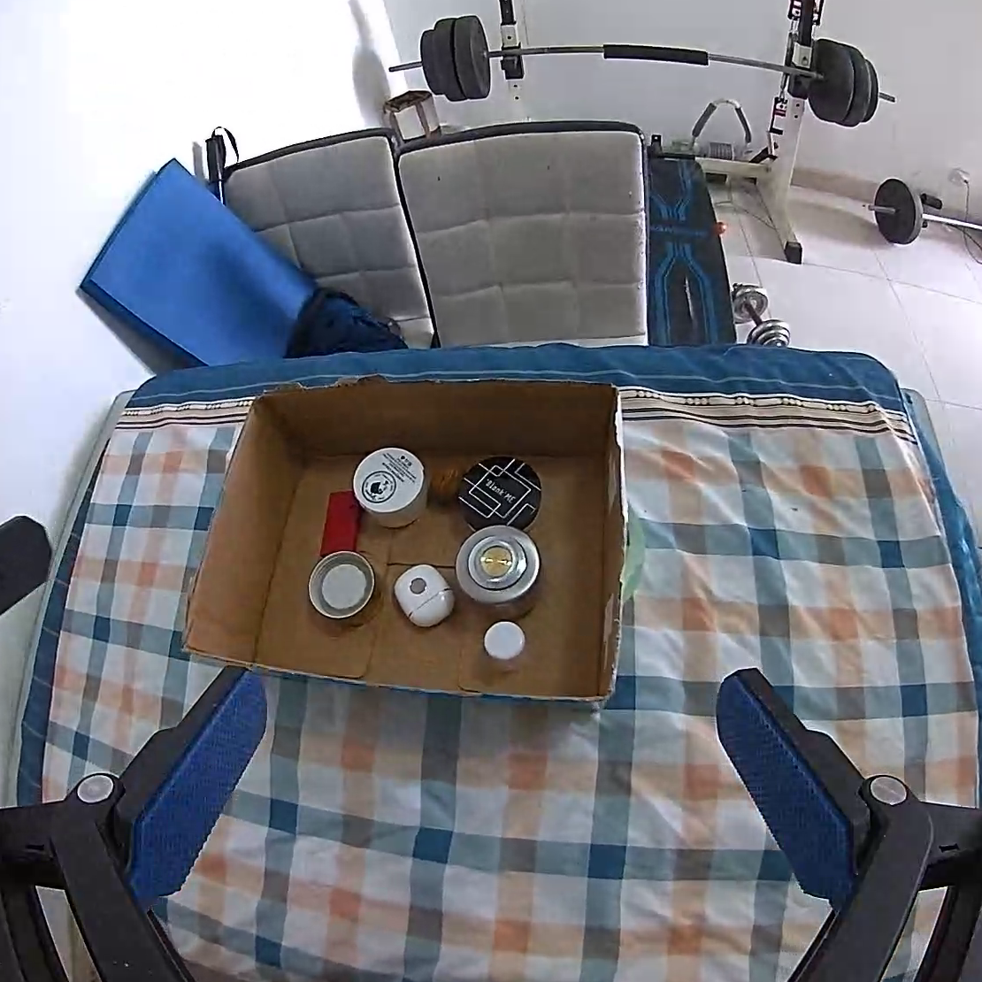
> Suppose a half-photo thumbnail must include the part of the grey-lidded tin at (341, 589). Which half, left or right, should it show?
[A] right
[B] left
[B]
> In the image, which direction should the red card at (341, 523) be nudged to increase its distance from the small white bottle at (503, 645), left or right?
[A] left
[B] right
[A]
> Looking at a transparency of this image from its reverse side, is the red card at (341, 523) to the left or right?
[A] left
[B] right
[B]
